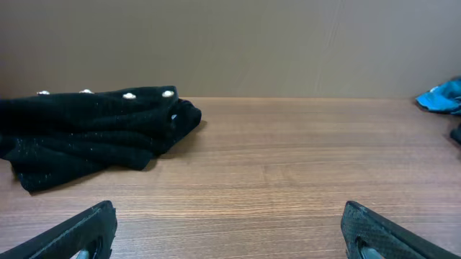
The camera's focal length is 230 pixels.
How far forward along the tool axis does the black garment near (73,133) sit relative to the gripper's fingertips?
roughly 23.3 cm

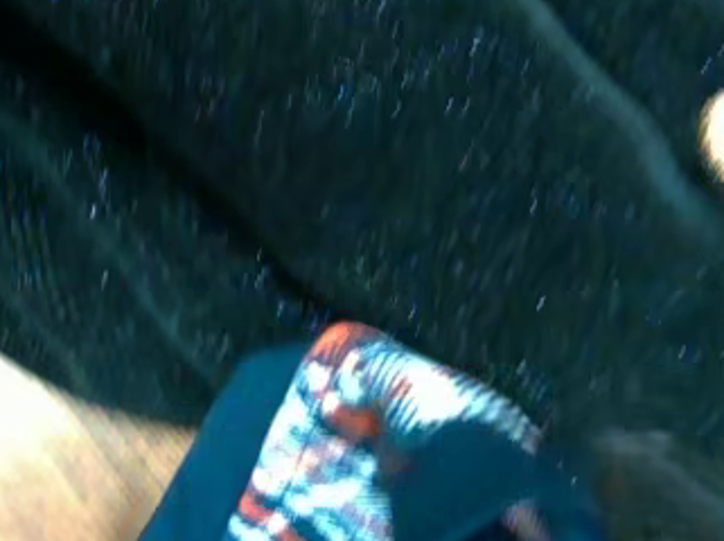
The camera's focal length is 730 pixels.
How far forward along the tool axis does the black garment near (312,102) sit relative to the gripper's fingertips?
roughly 7.1 cm

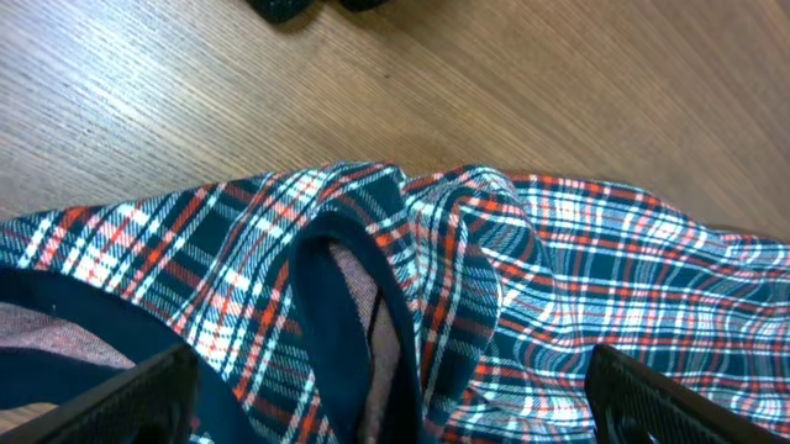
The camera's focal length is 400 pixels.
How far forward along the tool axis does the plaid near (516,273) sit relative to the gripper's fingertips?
roughly 12.9 cm

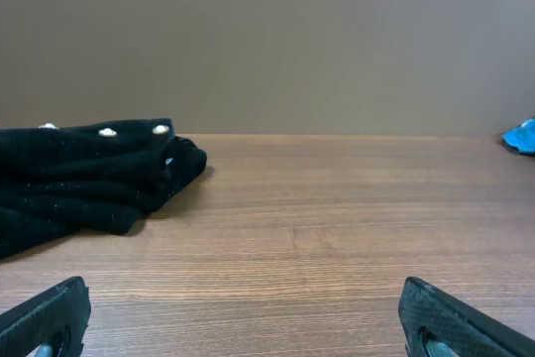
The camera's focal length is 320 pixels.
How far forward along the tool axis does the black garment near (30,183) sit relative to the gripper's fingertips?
roughly 23.3 cm

